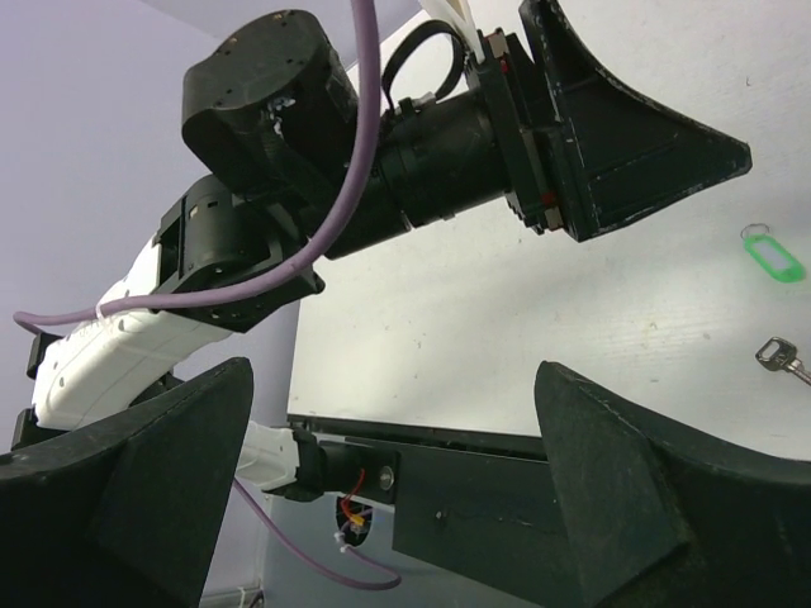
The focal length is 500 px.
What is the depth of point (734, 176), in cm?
21.7
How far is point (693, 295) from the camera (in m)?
0.423
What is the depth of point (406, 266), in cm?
74.1
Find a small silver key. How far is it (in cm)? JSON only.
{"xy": [778, 354], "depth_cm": 36.8}
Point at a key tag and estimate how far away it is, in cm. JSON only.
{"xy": [769, 253], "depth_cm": 38.6}
